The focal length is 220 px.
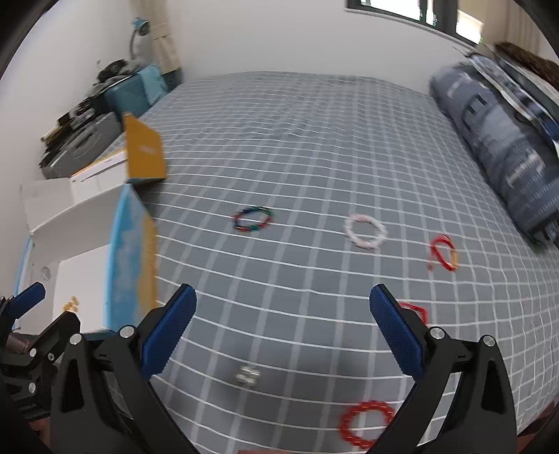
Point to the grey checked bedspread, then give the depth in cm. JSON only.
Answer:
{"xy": [314, 147], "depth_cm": 53.4}

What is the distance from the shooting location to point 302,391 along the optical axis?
0.199 m

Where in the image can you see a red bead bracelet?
(365,423)

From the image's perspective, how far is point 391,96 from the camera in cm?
73.0

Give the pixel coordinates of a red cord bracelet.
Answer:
[442,253]

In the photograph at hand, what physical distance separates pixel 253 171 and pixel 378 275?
335mm

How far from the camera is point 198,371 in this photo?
214mm

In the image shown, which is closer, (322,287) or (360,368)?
(360,368)

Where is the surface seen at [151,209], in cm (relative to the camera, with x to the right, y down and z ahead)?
(-28.7, -4.0, 39.8)

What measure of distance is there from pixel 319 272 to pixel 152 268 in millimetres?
266

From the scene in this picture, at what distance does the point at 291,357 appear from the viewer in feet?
0.748

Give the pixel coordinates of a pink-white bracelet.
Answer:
(365, 231)

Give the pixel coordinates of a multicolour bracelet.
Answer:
[253, 220]

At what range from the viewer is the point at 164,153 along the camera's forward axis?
1.853 ft

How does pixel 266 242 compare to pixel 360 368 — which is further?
pixel 266 242

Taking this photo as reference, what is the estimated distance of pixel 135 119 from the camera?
0.289 m

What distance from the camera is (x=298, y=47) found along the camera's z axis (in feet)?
2.585

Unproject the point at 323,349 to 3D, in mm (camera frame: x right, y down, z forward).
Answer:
(47, 151, 232)

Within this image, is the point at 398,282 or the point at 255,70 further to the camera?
the point at 255,70

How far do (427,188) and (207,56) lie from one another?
1270mm

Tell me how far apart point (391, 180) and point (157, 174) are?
532mm

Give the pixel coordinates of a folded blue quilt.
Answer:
[499, 147]

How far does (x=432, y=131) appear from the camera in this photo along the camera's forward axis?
609 millimetres
